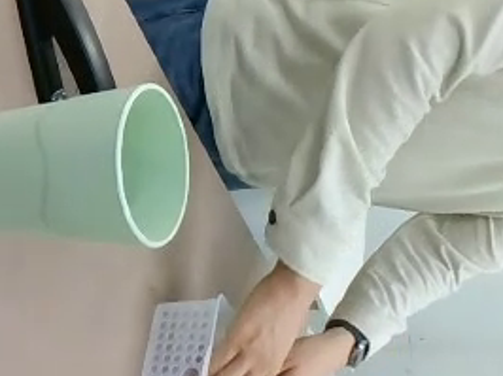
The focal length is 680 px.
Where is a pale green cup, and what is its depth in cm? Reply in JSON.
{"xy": [89, 167], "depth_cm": 32.5}
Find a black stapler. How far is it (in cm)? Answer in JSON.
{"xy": [55, 21], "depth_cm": 48.2}
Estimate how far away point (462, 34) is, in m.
0.682
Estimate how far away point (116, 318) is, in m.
0.637
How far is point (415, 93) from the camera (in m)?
0.682
